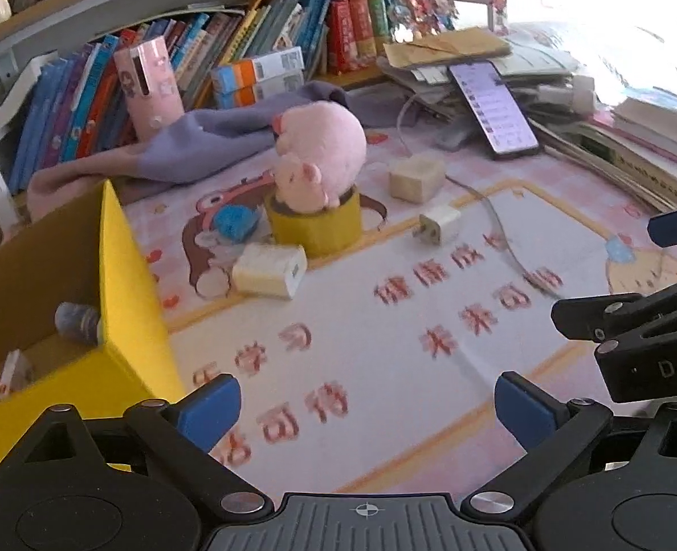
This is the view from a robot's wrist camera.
Q1. I'm trying to figure out if the spot at (298, 467) or the spot at (134, 272) is closer to the camera. Which? Answer in JSON.
A1. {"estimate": "spot at (298, 467)"}

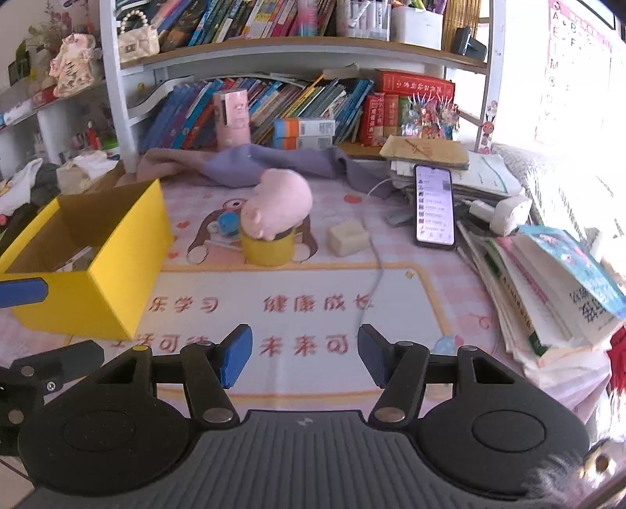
Q2. I'm trying to figure out if the spot at (291, 200) or the spot at (176, 163) is closer to the camera. Which? Answer in JSON.
A2. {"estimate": "spot at (291, 200)"}

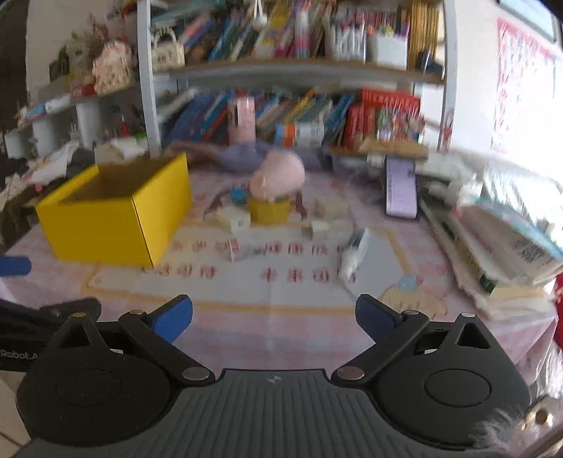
Q3. I'm trying to figure out if the spot at (271, 74) or the spot at (441, 366) is closer to the camera. Which? Answer in JSON.
A3. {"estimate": "spot at (441, 366)"}

